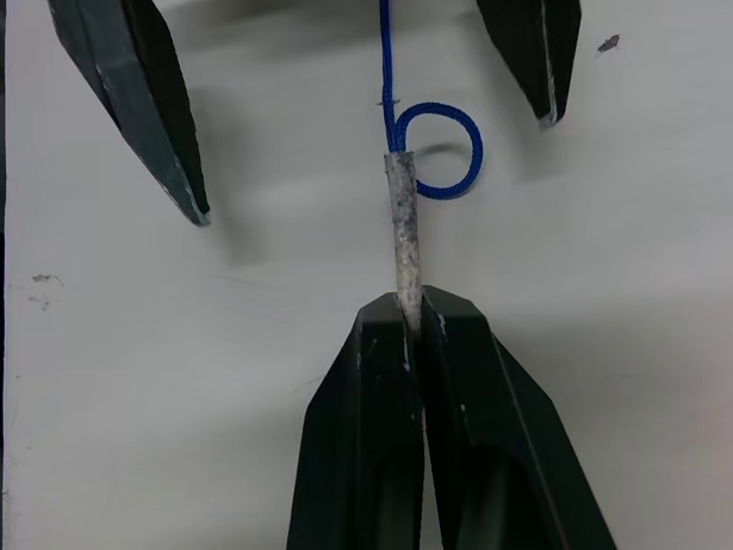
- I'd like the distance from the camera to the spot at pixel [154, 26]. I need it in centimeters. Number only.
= 9.4
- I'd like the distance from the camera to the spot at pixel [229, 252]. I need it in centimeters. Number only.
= 11.4
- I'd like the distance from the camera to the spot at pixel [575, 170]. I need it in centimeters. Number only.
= 11.5
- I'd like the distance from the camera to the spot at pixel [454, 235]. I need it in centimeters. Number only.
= 11.0
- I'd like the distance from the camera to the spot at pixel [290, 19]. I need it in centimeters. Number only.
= 13.1
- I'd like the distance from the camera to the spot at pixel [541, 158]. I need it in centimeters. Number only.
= 11.6
